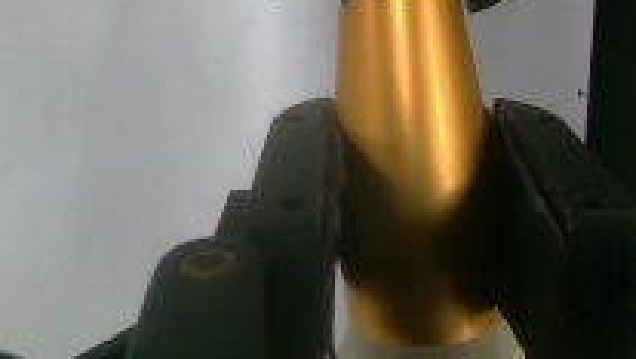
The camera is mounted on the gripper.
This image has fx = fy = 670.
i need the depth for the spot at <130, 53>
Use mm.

168 millimeters

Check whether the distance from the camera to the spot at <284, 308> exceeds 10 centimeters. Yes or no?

no

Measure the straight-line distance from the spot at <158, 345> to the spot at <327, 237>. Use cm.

2.1 centimeters

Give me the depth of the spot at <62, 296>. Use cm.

16.1 centimeters

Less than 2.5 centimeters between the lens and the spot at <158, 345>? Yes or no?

no

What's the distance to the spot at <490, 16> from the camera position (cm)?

18.0 centimeters

